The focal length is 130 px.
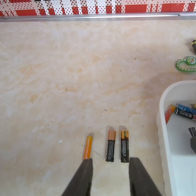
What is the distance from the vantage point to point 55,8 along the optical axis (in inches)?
16.83

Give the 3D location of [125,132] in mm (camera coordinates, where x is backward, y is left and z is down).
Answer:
(-231, -51, 58)

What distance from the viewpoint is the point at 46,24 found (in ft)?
1.30

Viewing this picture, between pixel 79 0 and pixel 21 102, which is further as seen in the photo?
pixel 79 0

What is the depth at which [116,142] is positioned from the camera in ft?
0.78

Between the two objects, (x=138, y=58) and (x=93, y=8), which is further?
(x=93, y=8)

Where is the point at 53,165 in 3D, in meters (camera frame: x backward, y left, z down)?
(-0.240, 0.077, 0.109)

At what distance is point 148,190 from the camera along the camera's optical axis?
0.06m

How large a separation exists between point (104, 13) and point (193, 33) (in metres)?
0.27

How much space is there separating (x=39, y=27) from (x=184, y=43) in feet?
1.34

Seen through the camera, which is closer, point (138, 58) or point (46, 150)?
point (46, 150)

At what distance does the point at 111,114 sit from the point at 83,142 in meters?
0.07

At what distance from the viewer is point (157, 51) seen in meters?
0.31

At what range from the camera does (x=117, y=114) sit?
0.852 feet

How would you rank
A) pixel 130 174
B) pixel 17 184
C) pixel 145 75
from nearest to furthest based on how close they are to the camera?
pixel 130 174 → pixel 17 184 → pixel 145 75

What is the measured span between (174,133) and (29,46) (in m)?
0.40

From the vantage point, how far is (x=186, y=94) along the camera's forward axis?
8.80 inches

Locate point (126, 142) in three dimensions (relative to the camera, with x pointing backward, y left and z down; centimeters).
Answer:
(-22.3, -5.0, 7.2)

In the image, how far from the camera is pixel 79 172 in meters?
0.08

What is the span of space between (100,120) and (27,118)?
0.15m

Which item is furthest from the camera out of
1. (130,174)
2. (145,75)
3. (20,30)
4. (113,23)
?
(20,30)

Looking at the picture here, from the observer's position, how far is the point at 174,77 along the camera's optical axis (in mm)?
275

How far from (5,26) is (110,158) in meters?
0.46
